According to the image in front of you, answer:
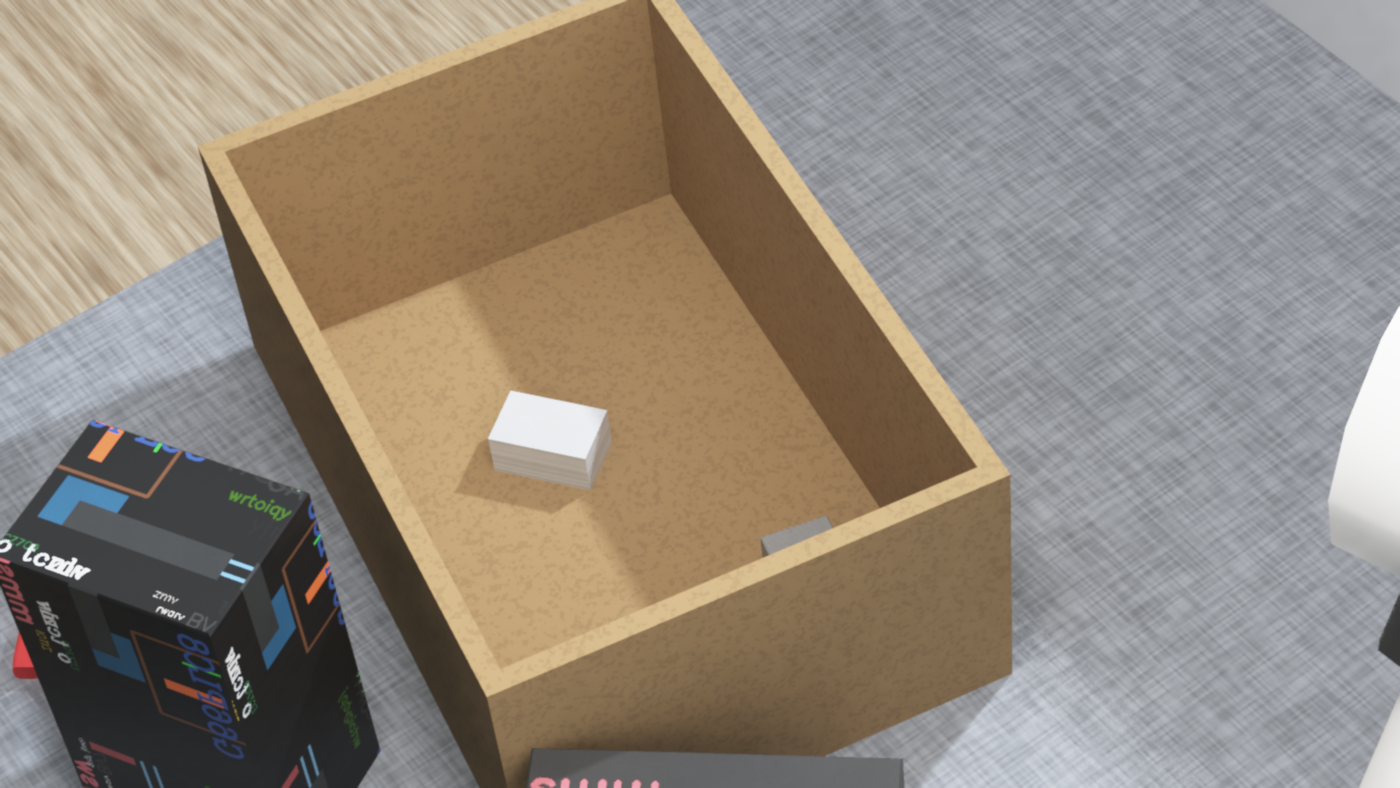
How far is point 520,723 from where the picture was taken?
1.087m

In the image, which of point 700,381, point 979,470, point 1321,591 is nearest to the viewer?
point 979,470

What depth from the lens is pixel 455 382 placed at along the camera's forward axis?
51.84 inches

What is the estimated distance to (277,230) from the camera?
1291 mm

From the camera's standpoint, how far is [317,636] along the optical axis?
1.122 meters

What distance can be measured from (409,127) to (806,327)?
18.1cm

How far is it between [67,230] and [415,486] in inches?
42.65

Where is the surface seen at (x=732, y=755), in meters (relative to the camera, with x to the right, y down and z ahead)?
(0.011, 0.124, 1.090)

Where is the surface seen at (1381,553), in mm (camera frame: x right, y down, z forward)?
(175, 41, 814)

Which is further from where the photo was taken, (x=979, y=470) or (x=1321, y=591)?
(x=1321, y=591)

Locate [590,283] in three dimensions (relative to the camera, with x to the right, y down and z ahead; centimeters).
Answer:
(-4.7, -4.7, 134.7)

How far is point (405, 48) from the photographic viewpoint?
2395 millimetres

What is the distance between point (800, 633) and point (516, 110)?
0.292 metres

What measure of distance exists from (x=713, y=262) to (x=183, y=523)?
34.1cm

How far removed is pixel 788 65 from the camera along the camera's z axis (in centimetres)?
142.8

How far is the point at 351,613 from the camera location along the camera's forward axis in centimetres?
124.7

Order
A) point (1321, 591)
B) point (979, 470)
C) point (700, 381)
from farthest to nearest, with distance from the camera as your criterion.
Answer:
1. point (700, 381)
2. point (1321, 591)
3. point (979, 470)

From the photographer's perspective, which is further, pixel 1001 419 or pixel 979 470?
pixel 1001 419

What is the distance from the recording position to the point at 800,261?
122.7 cm

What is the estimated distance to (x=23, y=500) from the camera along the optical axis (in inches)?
51.09

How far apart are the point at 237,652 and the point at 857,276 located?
274 millimetres

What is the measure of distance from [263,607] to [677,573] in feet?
0.712
